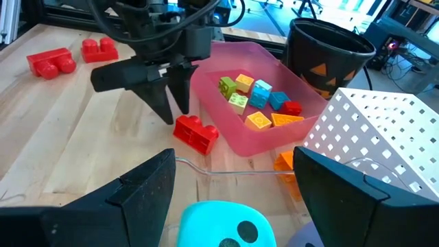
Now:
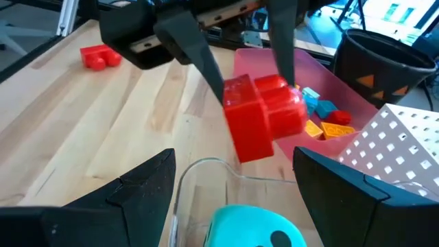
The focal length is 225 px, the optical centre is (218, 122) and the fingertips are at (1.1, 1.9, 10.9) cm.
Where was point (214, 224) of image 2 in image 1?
[184, 223]
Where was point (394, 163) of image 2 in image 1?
[350, 142]
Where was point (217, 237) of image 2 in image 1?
[186, 235]
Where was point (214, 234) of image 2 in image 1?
[184, 234]
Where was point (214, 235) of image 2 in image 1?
[184, 234]
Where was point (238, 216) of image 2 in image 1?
[206, 212]
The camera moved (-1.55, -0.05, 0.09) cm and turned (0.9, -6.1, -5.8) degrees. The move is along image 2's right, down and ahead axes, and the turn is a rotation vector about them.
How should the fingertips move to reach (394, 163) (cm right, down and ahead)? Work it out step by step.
In image 1: (350, 142)
Lens distortion: small, but there's too little parallax to triangulate reliably
Estimated depth ~ 27.1 cm
Right of the camera ~ 21.5 cm
Down from the camera ~ 5.0 cm
Offset = (right, down, depth) - fingertips = (21.5, 5.0, 27.1) - (1.1, 1.9, 10.9) = (20.4, 3.1, 16.2) cm
Between the fingers? no
